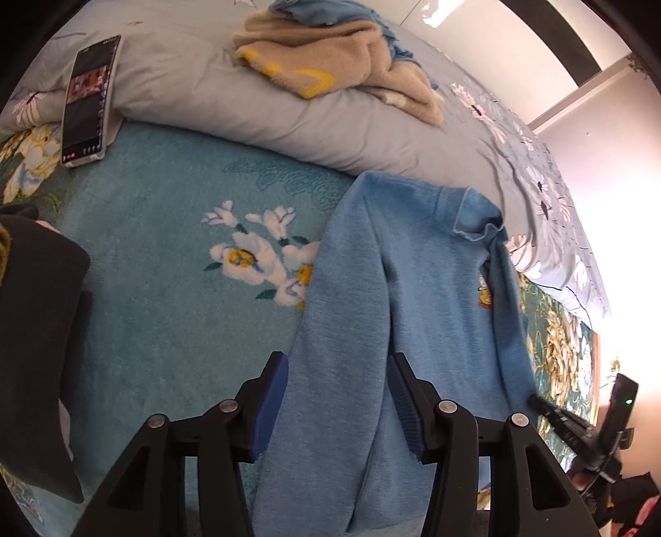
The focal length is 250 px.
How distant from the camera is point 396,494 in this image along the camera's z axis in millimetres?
190

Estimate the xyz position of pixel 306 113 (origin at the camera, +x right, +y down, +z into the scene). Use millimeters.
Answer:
(-29, -192, 231)

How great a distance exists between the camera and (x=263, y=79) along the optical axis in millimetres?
210

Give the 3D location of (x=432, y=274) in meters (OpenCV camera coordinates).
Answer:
(0.117, -0.015, 0.280)

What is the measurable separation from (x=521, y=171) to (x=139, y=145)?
30.24 inches

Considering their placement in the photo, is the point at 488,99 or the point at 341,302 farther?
the point at 488,99

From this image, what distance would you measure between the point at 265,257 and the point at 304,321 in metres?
0.07

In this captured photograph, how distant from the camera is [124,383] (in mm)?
144

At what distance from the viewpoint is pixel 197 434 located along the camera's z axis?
2.52 inches

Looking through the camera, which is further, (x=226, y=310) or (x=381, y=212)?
(x=381, y=212)

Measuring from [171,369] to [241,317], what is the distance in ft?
0.25

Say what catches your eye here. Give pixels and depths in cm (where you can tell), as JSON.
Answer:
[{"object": "phone", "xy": [89, 99]}, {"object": "black garment", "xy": [37, 331]}, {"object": "light blue sweater", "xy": [413, 269], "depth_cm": 26.6}, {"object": "teal floral blanket", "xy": [165, 269], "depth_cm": 18.3}, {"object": "beige fleece garment", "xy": [331, 62]}, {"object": "grey floral duvet", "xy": [248, 120], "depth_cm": 21.0}]

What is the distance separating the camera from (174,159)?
0.676 feet

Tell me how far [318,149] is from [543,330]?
0.50 metres

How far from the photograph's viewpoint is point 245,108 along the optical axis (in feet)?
0.67

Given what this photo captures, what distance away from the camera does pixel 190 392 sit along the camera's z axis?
166 mm

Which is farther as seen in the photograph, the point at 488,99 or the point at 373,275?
the point at 488,99

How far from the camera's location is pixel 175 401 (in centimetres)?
15.8
